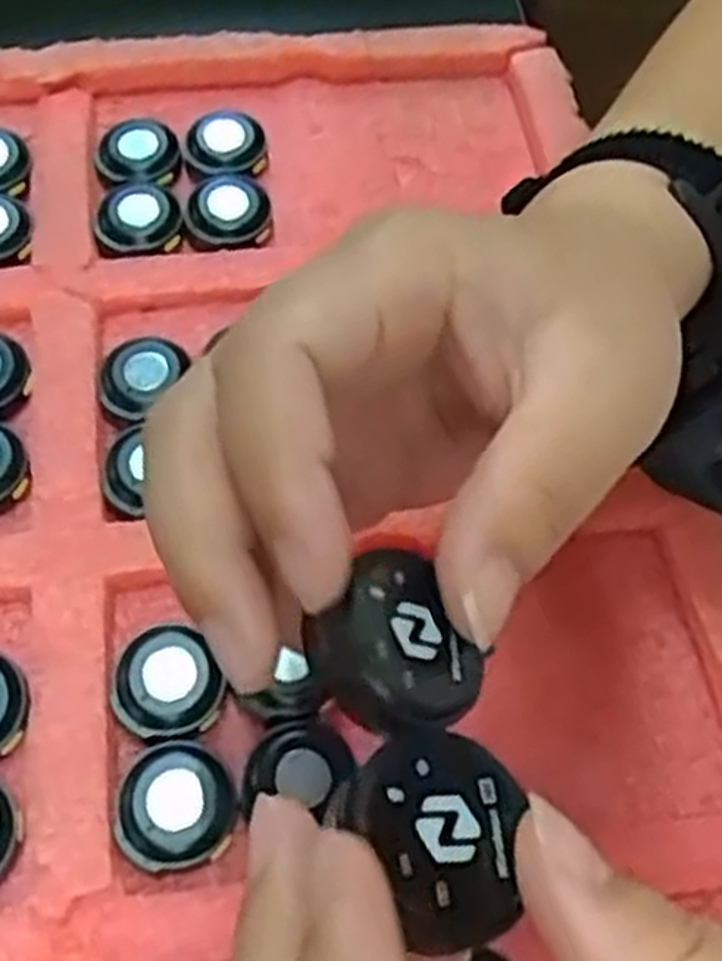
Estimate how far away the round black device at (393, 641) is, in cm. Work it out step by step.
Endpoints: (393, 547), (393, 733)
Real span ~ 3.0 cm
Apparent span = 733 - 547 = 186 px
Focal length ~ 1120 px
Depth = focal length * real span / apparent span = 1120 * 3.0 / 186 = 18.1 cm
